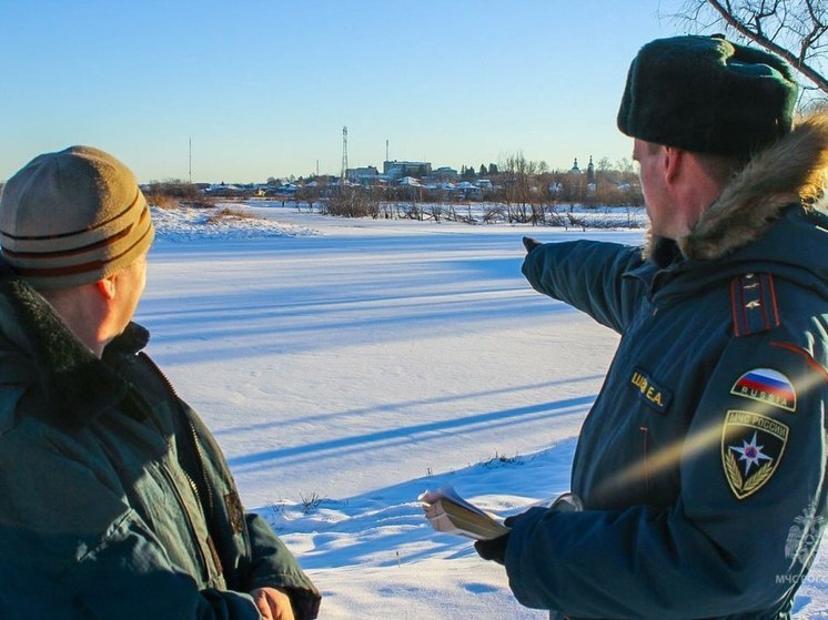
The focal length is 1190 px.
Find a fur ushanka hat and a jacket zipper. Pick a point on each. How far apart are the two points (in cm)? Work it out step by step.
Fur ushanka hat: pixel (707, 95), depth: about 177.3 cm
Jacket zipper: pixel (188, 476), depth: about 183.2 cm
Difference in the image plane: about 97.6 cm
Depth difference = 183.2 - 177.3 = 5.9 cm
Distance = sqrt(difference in the image plane^2 + depth difference^2) = sqrt(97.6^2 + 5.9^2) = 97.8 cm
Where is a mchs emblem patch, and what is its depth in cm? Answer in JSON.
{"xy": [750, 450], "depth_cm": 159.2}
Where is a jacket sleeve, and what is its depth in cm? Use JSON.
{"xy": [587, 277], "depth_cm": 228.9}
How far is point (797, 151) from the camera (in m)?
1.725
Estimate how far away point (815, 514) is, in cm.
162.7
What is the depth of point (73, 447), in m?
1.584
